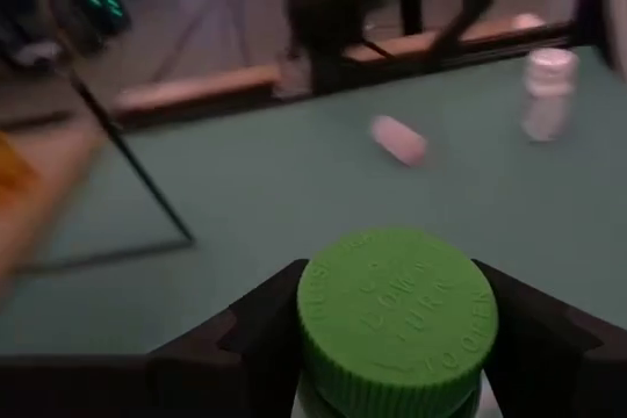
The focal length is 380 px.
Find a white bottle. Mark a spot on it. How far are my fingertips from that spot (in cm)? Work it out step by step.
Where the fingertips would meet: at (387, 278), depth ≈ 11.0 cm
White bottle: at (552, 63), depth ≈ 35.1 cm
Ahead = object depth − fingertip depth = 35.1 − 11.0 = 24.1 cm
Right of the fingertips ≈ 17.7 cm
Down from the fingertips ≈ -16.0 cm
Total distance = √(ahead² + right² + down²) = √(24.1² + 17.7² + (-16.0)²) = 33.9 cm
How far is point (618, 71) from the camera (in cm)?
46.8
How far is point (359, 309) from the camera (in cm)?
7.7
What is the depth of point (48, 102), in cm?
279.8
